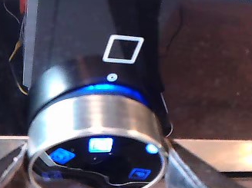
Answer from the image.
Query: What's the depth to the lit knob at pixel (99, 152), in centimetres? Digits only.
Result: 11.7
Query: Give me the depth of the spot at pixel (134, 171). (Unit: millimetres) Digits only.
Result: 128
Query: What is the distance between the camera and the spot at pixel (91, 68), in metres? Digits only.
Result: 0.112
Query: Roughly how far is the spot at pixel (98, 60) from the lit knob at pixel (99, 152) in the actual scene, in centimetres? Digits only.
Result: 3.1
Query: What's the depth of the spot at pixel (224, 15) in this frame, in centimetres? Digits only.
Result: 10.8
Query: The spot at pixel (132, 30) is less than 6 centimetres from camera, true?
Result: no
